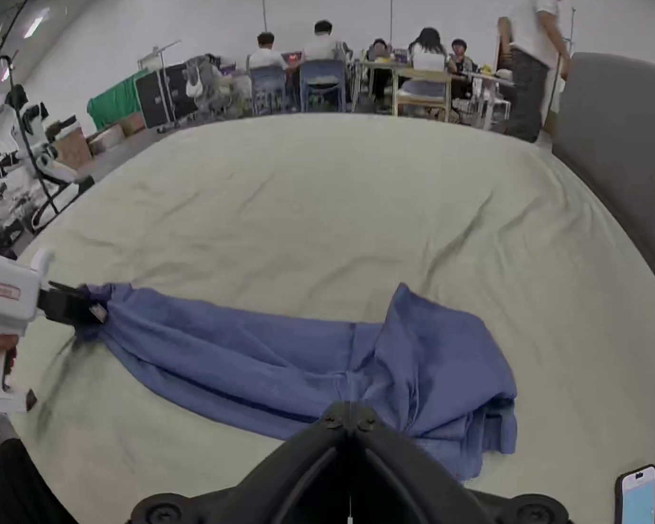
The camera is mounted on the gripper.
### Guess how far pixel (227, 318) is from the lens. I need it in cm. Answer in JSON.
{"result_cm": 28.2}

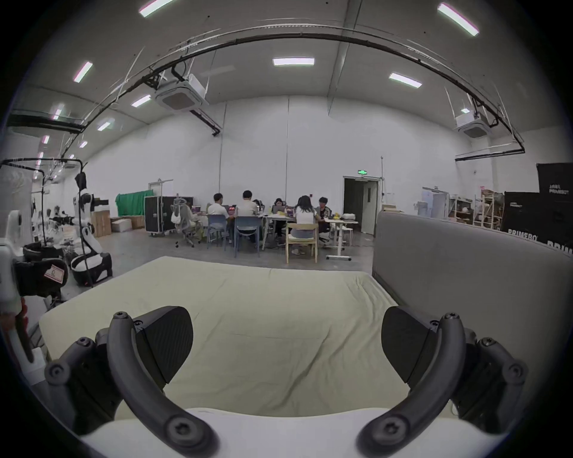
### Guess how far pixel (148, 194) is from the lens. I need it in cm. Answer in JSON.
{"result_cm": 621.2}

